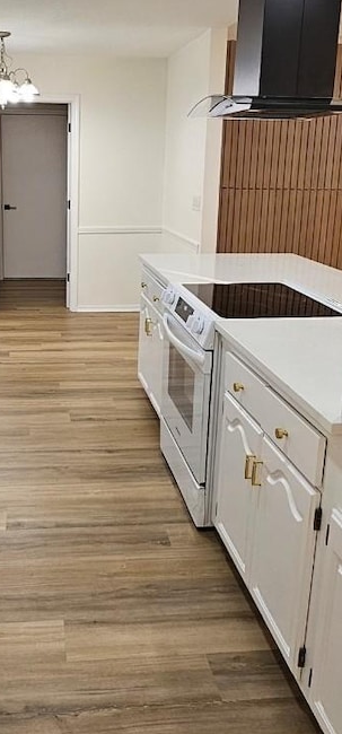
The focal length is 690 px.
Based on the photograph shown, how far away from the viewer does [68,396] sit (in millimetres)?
4511

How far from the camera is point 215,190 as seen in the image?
5330mm

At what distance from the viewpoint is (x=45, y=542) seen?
287 cm

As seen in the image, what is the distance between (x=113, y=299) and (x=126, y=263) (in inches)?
15.4

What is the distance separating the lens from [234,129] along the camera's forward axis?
213 inches

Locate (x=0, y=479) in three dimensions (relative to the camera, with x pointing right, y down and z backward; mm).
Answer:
(-842, 546, -3364)

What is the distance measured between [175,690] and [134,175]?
520 cm

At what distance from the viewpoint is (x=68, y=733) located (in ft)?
6.50

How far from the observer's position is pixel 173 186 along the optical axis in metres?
6.26

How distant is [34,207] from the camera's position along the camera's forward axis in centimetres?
828

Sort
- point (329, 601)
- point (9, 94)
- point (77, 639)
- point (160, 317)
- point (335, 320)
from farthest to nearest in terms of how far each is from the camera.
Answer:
point (9, 94)
point (160, 317)
point (335, 320)
point (77, 639)
point (329, 601)

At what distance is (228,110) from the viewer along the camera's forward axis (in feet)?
9.58

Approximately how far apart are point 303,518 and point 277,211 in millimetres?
4180

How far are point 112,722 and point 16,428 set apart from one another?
7.08ft

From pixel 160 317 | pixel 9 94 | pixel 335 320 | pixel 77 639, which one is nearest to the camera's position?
pixel 77 639

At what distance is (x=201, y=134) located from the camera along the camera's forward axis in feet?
17.2

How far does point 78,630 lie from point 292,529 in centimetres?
86

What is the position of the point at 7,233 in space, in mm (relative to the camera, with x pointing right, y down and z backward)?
(-2045, -1677, -8337)

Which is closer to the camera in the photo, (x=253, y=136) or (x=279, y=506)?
(x=279, y=506)

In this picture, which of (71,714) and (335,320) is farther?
(335,320)

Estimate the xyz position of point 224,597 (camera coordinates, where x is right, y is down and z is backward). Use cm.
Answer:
(18, 83, -262)

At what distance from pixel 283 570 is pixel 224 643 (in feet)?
1.48

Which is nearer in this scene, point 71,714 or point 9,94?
point 71,714
